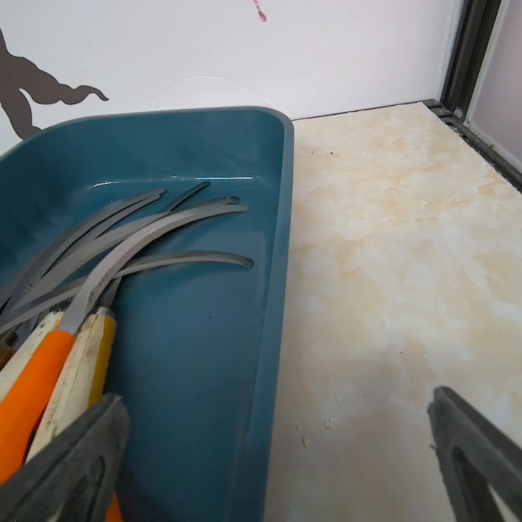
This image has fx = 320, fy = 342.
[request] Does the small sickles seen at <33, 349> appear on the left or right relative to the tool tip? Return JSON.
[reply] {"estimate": "left"}
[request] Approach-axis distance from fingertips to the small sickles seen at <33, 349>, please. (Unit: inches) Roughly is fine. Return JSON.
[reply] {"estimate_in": 3}
